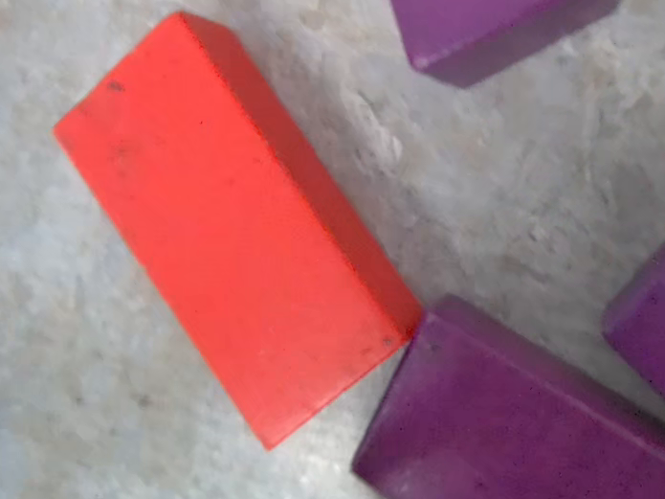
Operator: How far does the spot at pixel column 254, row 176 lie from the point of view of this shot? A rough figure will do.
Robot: 4 inches.
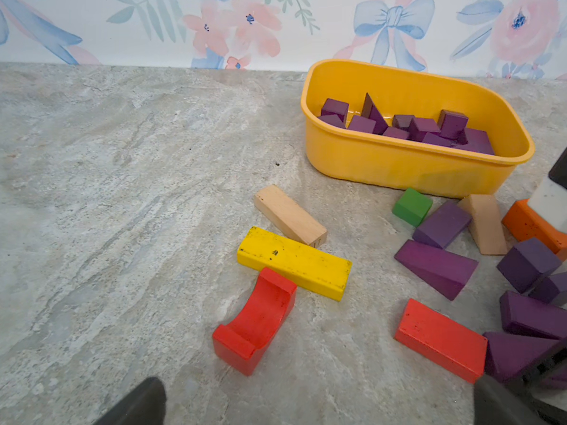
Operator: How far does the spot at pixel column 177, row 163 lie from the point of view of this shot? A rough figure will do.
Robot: 14 inches.
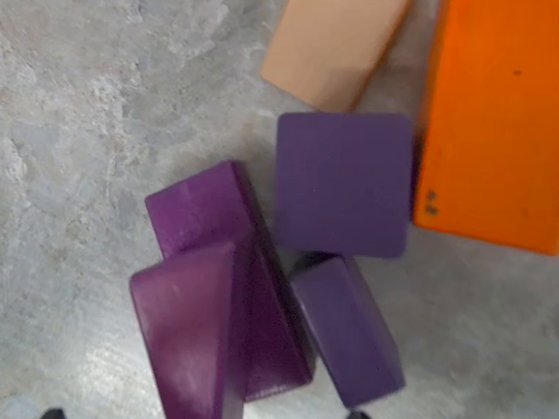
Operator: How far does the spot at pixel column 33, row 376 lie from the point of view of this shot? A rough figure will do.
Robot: 6 inches.
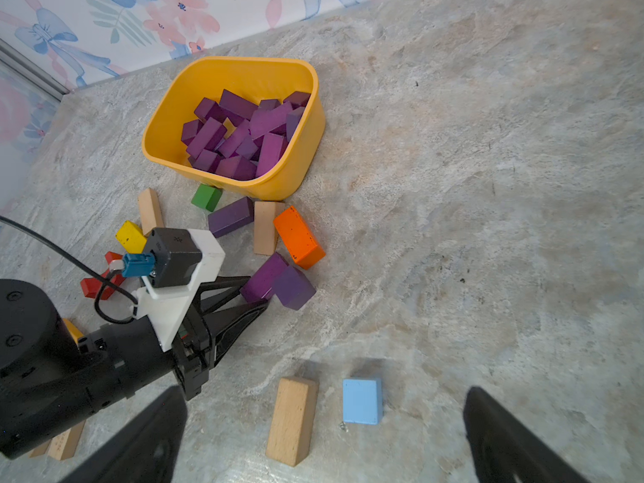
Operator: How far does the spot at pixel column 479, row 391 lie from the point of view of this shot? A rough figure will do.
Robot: 4 inches.
